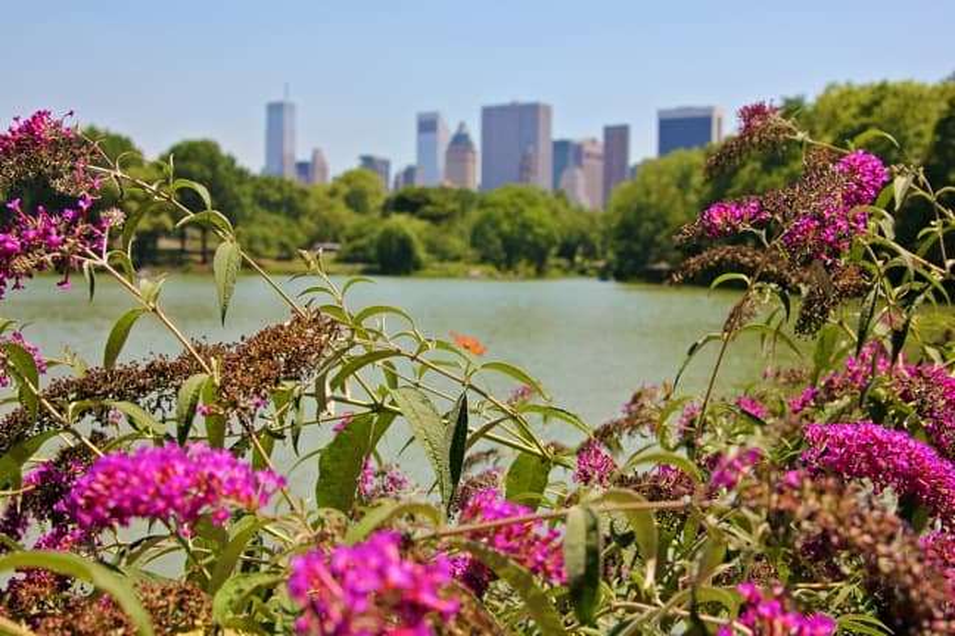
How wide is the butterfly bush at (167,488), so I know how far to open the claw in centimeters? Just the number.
5.4
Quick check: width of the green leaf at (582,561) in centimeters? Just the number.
2.6
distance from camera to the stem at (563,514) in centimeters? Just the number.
102.6
